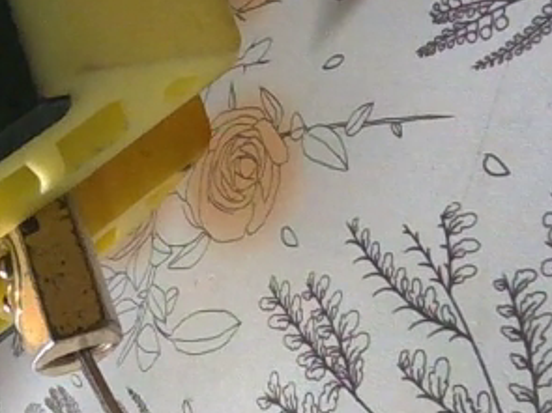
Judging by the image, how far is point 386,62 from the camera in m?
0.12

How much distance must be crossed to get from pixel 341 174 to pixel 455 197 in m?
0.02

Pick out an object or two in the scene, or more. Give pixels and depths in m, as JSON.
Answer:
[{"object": "padlock", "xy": [57, 279], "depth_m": 0.085}]

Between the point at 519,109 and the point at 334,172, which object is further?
the point at 334,172

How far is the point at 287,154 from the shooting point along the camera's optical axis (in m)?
0.13

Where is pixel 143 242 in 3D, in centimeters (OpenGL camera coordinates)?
(-2.9, -0.8, -15.9)

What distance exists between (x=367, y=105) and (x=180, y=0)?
0.04m

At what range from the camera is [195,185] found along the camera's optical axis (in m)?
0.15

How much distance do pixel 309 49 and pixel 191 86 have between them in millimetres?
41

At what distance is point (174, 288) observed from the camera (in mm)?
148

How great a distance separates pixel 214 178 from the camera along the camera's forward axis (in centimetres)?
14.4

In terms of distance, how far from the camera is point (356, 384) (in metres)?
0.11

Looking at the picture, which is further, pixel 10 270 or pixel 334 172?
pixel 334 172

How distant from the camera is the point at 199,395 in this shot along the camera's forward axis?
137 millimetres

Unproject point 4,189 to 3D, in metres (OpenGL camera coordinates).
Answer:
(-0.030, 0.002, -0.078)

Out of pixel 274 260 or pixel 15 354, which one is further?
pixel 15 354

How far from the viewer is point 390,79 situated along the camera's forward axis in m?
0.12

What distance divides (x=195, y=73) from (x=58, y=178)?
0.073ft
